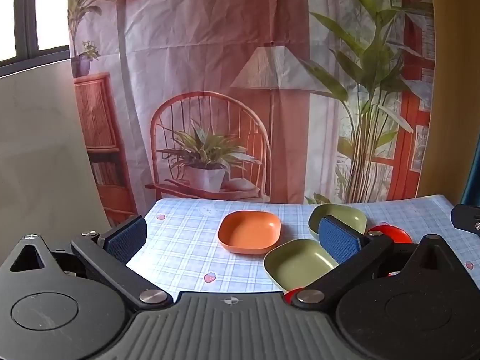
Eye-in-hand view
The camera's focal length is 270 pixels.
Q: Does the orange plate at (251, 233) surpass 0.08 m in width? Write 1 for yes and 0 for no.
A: 1
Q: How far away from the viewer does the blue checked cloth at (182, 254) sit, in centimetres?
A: Roughly 60.2 cm from the viewpoint.
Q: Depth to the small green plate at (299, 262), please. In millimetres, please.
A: The small green plate at (299, 262) sits about 546 mm away.
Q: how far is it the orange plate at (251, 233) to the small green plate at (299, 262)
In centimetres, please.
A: Just about 15.5 cm.
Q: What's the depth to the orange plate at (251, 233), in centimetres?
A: 65.8 cm.
